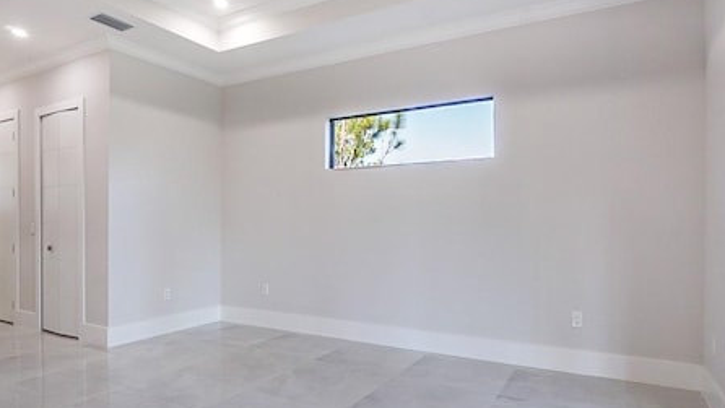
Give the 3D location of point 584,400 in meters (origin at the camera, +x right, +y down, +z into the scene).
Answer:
(1.49, 1.32, 3.17)

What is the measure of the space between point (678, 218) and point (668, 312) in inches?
27.1

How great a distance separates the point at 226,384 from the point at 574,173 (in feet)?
10.3

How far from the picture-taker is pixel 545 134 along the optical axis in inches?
155

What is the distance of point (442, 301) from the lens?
4345 mm

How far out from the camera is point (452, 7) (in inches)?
157

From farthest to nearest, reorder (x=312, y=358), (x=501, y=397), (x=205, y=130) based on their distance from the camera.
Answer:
(x=205, y=130)
(x=312, y=358)
(x=501, y=397)

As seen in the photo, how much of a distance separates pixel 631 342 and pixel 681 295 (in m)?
0.49

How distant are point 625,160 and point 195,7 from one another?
13.0 feet

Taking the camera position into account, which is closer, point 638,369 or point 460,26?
point 638,369

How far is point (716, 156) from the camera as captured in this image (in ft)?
10.0

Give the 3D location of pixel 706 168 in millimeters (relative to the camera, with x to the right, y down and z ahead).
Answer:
(2378, -243, 3322)

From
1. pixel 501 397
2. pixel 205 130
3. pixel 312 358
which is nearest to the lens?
pixel 501 397

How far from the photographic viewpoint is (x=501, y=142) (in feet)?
13.5

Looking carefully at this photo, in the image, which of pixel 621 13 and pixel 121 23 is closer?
pixel 621 13

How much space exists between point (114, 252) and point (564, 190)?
4.14 m

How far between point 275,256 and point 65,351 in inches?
83.9

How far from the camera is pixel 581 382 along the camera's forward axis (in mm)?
3511

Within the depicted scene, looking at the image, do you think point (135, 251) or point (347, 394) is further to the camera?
point (135, 251)

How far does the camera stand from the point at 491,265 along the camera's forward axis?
412 centimetres

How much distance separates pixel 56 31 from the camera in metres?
4.52

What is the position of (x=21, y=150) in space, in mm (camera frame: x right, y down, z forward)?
(-3750, -580, 5499)

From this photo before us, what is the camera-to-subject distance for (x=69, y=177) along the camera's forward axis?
5.08m
